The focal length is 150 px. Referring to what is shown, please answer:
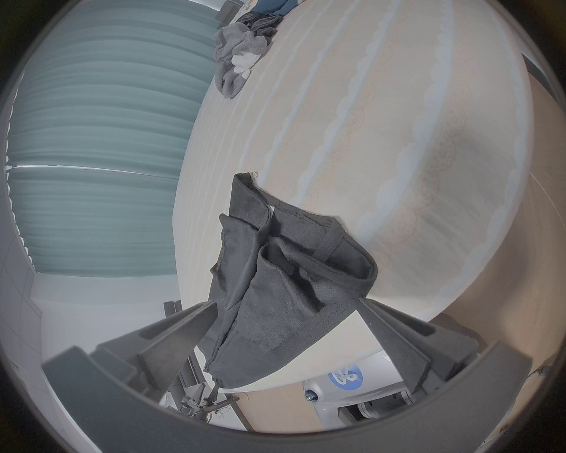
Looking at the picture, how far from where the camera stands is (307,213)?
141 mm

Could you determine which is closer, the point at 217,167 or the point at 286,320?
the point at 286,320

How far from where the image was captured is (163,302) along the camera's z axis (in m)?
1.762

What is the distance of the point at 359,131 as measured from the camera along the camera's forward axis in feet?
0.347

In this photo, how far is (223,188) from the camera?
30.4cm

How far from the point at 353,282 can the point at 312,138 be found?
0.454 ft

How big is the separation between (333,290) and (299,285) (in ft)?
0.109

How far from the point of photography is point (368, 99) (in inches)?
3.81

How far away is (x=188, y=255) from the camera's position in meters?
0.570

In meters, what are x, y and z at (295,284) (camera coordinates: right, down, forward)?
(0.011, 0.049, 0.126)

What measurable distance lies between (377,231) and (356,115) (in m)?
0.100

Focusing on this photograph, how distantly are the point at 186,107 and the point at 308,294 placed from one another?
5.413 ft

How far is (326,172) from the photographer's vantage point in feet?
0.426

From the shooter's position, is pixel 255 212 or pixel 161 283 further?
pixel 161 283

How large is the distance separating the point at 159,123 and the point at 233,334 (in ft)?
5.375

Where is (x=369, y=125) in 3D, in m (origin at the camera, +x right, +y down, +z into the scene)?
(0.070, -0.082, 0.099)

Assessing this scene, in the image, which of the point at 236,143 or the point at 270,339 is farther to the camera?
the point at 236,143

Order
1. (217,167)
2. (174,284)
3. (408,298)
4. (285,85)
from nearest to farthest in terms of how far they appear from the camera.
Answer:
(408,298)
(285,85)
(217,167)
(174,284)

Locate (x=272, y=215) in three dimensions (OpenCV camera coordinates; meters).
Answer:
(-0.012, -0.014, 0.177)

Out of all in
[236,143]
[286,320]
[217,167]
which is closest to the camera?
[286,320]

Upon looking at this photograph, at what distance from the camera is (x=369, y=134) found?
0.328 ft

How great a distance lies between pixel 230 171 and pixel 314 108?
19.9 cm

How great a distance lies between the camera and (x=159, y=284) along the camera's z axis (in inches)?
75.72
